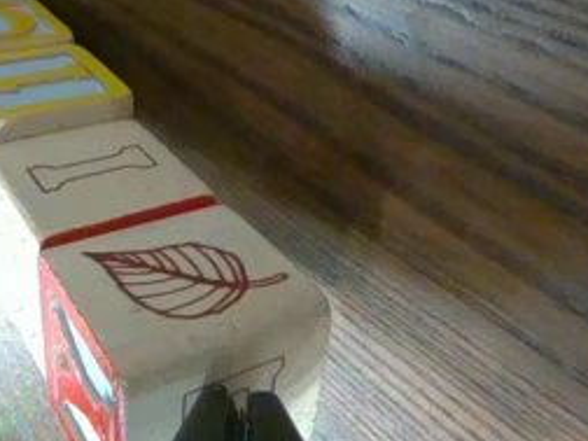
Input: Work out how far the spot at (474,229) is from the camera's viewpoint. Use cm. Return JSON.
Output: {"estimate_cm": 10.5}
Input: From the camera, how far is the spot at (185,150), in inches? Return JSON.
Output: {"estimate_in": 6.0}
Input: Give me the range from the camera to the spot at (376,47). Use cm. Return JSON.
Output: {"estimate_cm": 10.7}
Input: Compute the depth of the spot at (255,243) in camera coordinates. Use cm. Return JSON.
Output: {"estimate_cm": 11.0}
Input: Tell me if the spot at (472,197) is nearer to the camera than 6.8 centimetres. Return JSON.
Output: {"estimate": false}
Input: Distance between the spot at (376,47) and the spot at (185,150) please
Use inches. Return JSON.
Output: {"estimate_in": 2.2}
